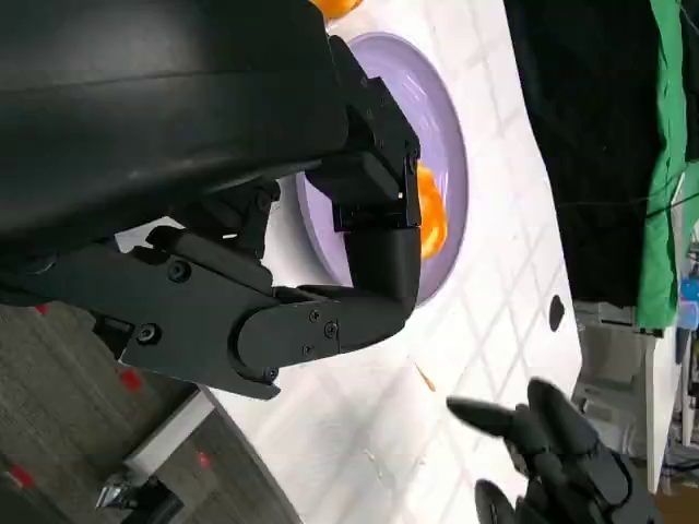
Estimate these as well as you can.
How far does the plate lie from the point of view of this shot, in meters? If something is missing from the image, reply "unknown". 0.383 metres
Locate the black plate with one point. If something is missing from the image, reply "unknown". unknown
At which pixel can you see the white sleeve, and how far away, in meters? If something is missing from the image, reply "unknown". unknown
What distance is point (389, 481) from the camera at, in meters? 0.374 metres
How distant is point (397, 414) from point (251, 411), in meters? 0.155 metres
